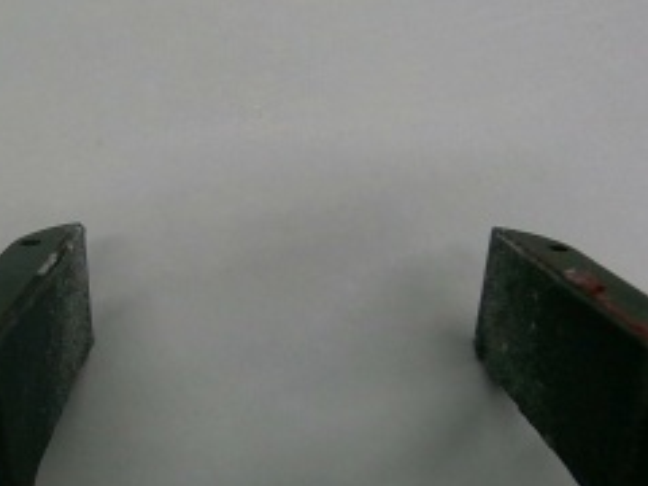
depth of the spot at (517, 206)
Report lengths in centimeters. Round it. about 14 cm
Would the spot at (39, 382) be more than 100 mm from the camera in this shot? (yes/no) no
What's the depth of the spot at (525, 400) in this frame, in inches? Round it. about 4 in
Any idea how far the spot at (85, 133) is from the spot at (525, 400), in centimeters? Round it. about 11 cm
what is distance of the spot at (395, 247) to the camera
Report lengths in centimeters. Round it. about 14 cm
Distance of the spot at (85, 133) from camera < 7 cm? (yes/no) no
